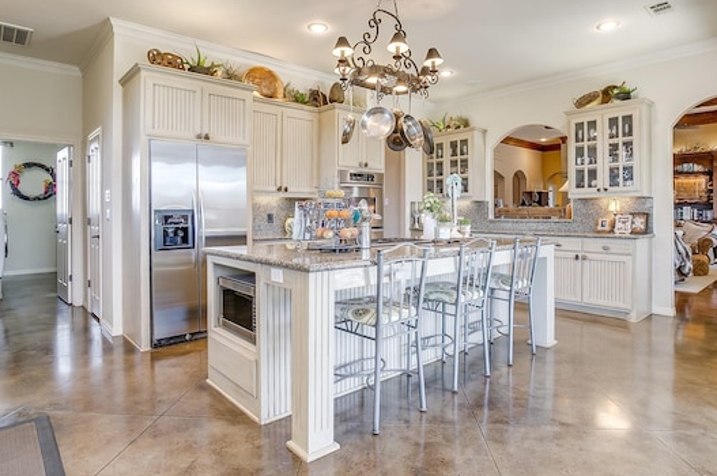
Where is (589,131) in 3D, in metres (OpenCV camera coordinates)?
(2.76, -1.28, 5.26)

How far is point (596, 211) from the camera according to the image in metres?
5.52

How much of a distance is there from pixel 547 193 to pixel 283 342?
7.86m

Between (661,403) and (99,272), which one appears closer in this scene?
(661,403)

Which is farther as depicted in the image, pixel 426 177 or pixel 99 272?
pixel 426 177

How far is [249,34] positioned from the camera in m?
4.32

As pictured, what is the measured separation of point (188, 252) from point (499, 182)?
832 cm

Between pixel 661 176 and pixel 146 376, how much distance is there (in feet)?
17.7

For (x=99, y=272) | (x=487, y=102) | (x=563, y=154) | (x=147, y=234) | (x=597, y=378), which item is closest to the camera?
(x=597, y=378)

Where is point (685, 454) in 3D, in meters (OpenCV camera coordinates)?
(1.55, 1.03, 2.17)

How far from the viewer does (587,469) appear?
6.75 ft

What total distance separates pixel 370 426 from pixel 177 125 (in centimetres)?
299

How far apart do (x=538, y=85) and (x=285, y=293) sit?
4.95m

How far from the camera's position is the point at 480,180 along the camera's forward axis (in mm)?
6461

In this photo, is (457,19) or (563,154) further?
(563,154)

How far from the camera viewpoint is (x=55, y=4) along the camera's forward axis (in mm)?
3652

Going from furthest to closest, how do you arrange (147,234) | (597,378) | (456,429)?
(147,234), (597,378), (456,429)

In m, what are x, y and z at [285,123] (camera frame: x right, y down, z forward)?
(-0.84, -1.32, 5.06)

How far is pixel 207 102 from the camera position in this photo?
4113mm

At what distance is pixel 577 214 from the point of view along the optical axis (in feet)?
18.7

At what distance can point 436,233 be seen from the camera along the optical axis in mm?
3698

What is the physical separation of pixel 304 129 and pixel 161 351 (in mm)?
2832

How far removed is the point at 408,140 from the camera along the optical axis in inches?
135
